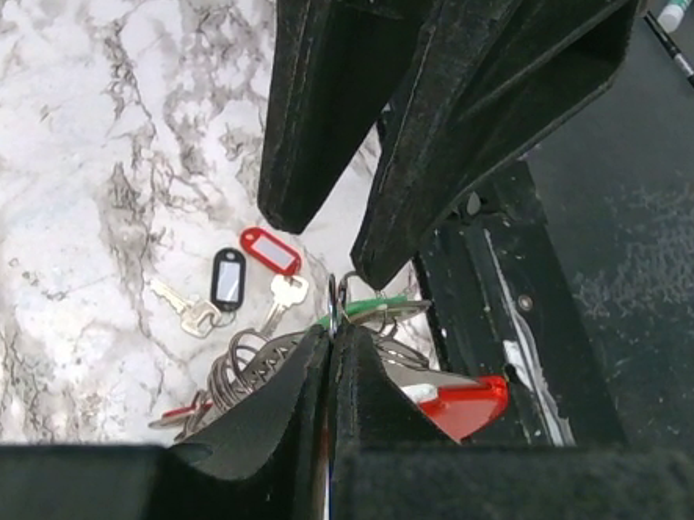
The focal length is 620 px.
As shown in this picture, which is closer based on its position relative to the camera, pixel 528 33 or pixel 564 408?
pixel 528 33

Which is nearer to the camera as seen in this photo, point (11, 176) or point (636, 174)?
point (11, 176)

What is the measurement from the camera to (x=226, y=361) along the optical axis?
1.297ft

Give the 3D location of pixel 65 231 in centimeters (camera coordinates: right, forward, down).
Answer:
(-18.8, 41.4, -1.9)

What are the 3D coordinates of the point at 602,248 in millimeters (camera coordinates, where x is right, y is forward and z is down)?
(221, 523, -10)

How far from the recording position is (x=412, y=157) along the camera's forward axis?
113mm

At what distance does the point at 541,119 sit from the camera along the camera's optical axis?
0.448ft

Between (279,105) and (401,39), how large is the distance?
39 mm

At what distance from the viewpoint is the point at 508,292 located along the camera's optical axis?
1.562ft

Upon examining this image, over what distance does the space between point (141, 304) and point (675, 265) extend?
0.45 meters

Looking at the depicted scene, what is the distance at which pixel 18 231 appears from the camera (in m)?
0.41

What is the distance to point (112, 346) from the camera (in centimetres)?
38.6

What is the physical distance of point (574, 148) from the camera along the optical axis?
0.57 m

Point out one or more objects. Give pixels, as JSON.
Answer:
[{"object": "red keyring", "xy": [462, 406]}]

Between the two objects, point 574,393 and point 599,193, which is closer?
point 574,393

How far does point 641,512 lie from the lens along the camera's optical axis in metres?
0.03

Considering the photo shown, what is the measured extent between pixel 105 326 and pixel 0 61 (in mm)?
230

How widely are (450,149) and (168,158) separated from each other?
0.38 metres
